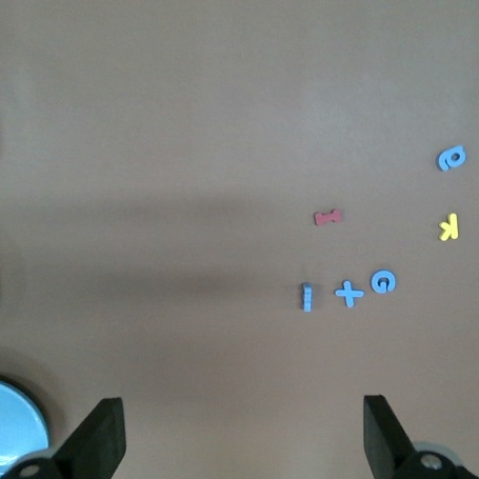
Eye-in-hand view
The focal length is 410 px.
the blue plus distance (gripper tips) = 40.3 centimeters
